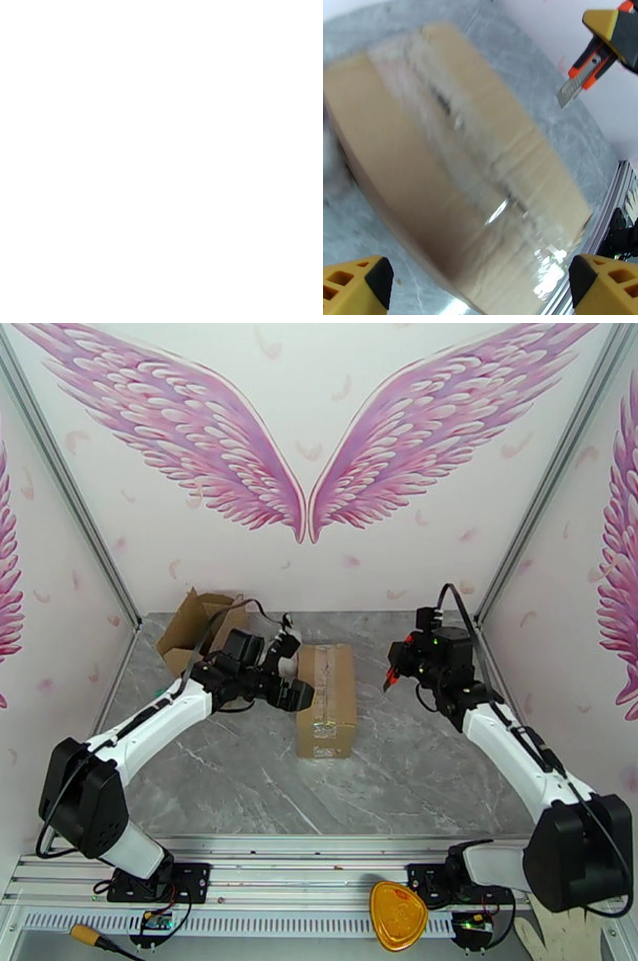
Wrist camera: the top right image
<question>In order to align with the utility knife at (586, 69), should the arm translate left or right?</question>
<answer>right</answer>
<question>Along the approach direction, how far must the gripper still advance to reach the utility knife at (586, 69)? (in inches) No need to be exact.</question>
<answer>6 in</answer>
